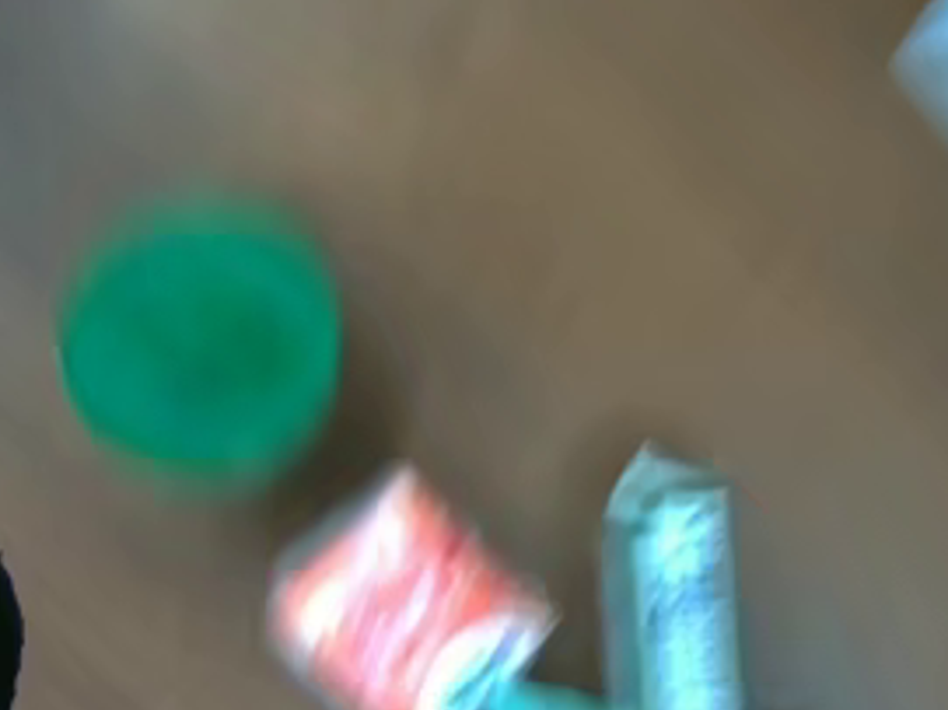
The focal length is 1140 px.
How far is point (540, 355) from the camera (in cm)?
38.7
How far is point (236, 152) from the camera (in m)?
0.36
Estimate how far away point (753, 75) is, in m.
0.41
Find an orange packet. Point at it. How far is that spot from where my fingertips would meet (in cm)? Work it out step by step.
Where the fingertips would meet: pixel (596, 597), depth ≈ 9.5 cm
Orange packet: pixel (411, 627), depth ≈ 34.1 cm
Ahead = object depth − fingertip depth = 34.1 − 9.5 = 24.6 cm
Right of the fingertips ≈ -5.8 cm
Down from the fingertips ≈ 9.7 cm
Straight-line distance = √(ahead² + right² + down²) = √(24.6² + (-5.8)² + 9.7²) = 27.1 cm
